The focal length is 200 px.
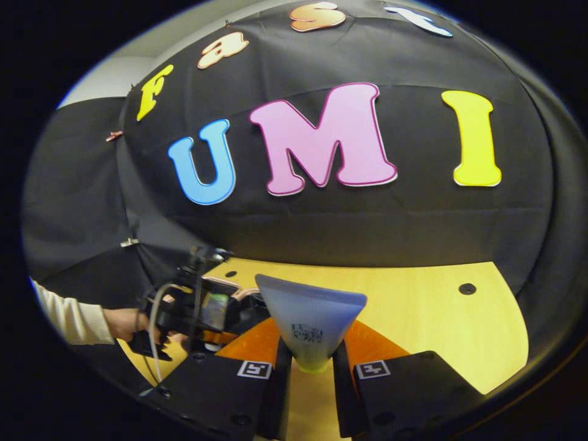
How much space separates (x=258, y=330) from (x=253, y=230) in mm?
617

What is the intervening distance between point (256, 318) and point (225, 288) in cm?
16.8

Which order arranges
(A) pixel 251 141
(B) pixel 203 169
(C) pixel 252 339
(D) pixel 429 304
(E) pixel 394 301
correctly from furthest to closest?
1. (B) pixel 203 169
2. (A) pixel 251 141
3. (E) pixel 394 301
4. (D) pixel 429 304
5. (C) pixel 252 339

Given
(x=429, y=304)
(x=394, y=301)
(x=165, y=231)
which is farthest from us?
(x=165, y=231)

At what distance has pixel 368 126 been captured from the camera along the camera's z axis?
15.63 inches

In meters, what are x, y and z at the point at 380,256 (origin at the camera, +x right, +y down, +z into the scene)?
(0.270, 0.126, 0.564)

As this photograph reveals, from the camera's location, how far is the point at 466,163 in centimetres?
33.2

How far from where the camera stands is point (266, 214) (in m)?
0.638

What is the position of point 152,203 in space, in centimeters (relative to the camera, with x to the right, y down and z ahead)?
(-77.3, -11.0, 86.5)

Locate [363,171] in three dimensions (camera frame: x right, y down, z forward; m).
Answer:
(0.170, -0.138, 0.454)

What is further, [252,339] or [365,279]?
[365,279]

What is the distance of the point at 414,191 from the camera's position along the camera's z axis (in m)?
0.426

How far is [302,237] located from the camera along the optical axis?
2.103 ft

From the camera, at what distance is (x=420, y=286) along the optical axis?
0.446 m

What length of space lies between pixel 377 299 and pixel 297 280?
28.8 centimetres

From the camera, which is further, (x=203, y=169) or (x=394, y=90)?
(x=203, y=169)

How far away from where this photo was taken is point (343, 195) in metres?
0.507

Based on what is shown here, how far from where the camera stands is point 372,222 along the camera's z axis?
0.515 m

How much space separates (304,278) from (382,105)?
2.118 ft

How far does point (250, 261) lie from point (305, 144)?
25.10 inches

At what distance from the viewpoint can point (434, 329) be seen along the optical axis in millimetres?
287

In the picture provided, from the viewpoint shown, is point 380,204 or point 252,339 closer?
point 252,339

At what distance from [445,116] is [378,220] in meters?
0.381
